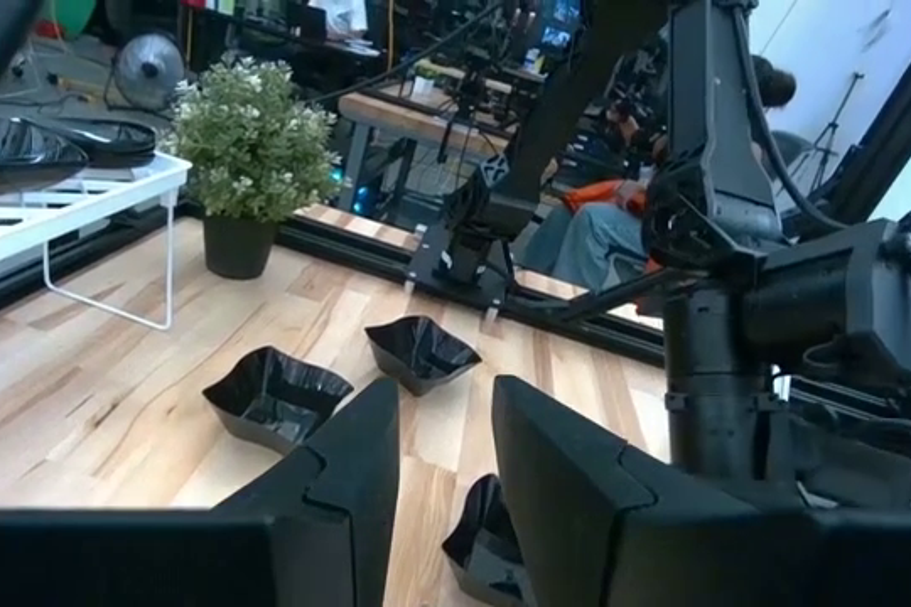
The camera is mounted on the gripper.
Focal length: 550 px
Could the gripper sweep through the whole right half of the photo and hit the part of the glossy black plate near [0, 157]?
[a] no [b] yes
[a]
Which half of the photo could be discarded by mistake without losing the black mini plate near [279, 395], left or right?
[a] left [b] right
[b]
